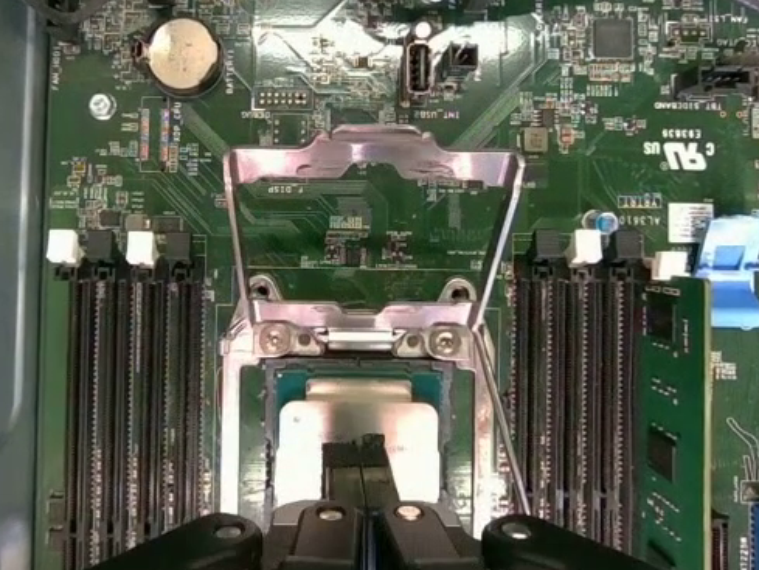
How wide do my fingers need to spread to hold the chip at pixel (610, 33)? 11 millimeters
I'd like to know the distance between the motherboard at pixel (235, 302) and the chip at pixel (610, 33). 132 millimeters
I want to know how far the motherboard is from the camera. 173 millimeters
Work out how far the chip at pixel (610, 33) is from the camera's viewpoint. 176 millimeters
